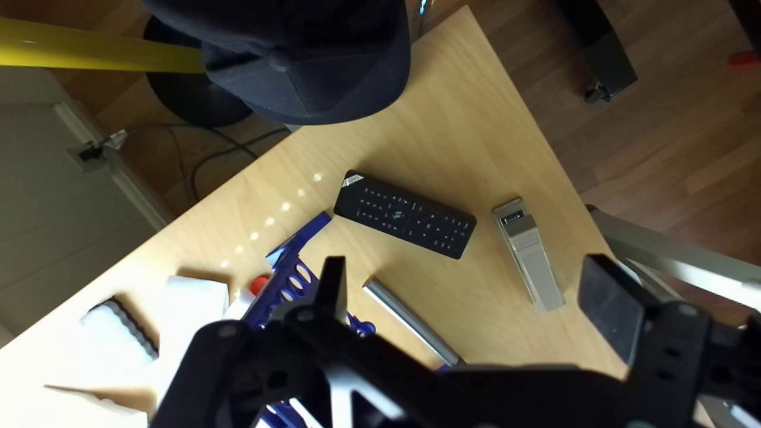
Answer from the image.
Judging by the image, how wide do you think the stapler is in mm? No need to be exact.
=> 33 millimetres
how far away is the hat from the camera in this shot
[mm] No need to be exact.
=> 301 millimetres
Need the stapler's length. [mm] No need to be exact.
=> 135 millimetres
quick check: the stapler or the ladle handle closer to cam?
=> The stapler
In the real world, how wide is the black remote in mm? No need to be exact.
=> 55 millimetres
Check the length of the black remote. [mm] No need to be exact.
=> 158 millimetres
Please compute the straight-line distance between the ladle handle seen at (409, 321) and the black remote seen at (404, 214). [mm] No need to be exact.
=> 145 millimetres
